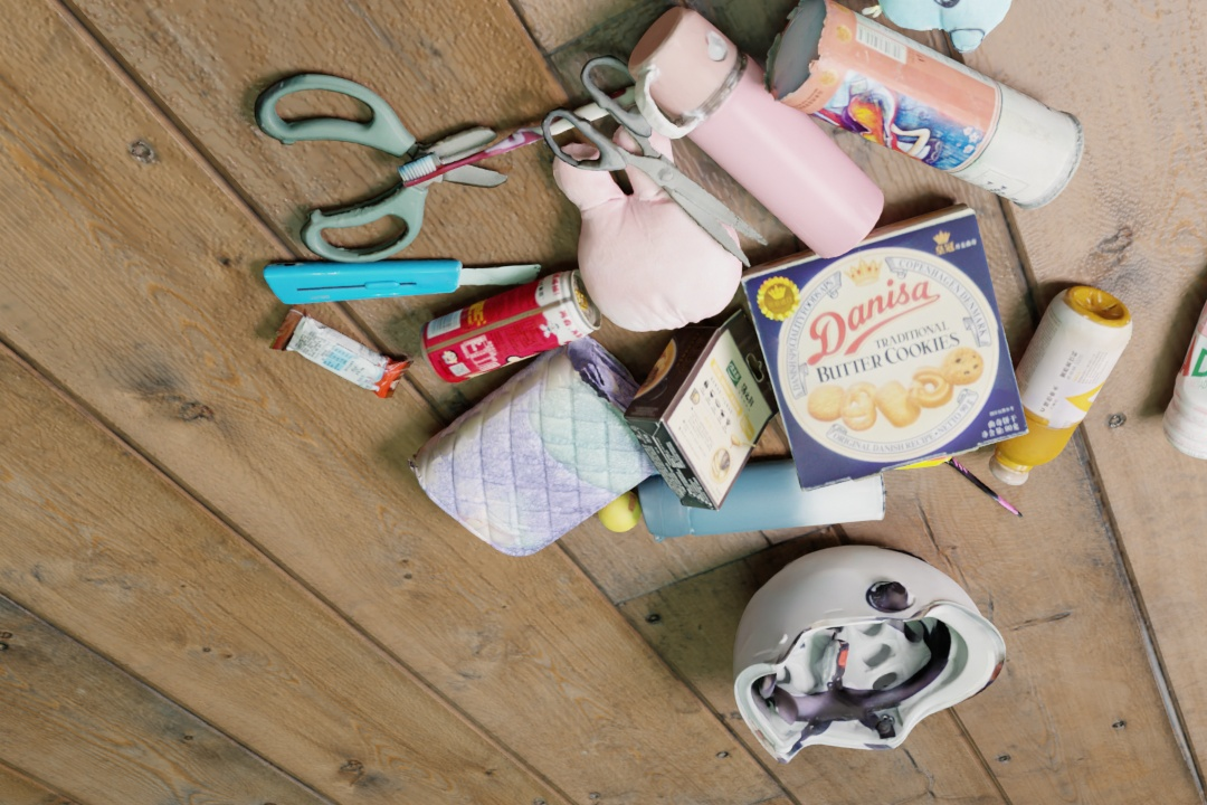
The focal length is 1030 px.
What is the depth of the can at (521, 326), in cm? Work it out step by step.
Edge pixels: (426, 360), (589, 298)
True size parallel to the image plane ≈ 13.5 cm
Size in pixels = √((589 − 426)² + (360 − 298)²) = 174 px
Depth = focal length × true size ÷ size in pixels = 1030 × 13.5 ÷ 174 = 79.9 cm
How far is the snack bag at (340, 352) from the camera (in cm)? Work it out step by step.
Edge pixels: (280, 326), (397, 382)
True size parallel to the image plane ≈ 10.4 cm
Size in pixels = √((397 − 280)² + (382 − 326)²) = 130 px
Depth = focal length × true size ÷ size in pixels = 1030 × 10.4 ÷ 130 = 82.4 cm
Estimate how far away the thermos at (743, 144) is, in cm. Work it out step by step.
Edge pixels: (639, 40), (864, 238)
True size parallel to the image plane ≈ 20.3 cm
Size in pixels = √((864 − 639)² + (238 − 40)²) = 300 px
Depth = focal length × true size ÷ size in pixels = 1030 × 20.3 ÷ 300 = 69.7 cm
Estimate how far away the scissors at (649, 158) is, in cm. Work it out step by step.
Edge pixels: (585, 64), (746, 267)
True size parallel to the image plane ≈ 17.7 cm
Size in pixels = √((746 − 585)² + (267 − 64)²) = 259 px
Depth = focal length × true size ÷ size in pixels = 1030 × 17.7 ÷ 259 = 70.4 cm
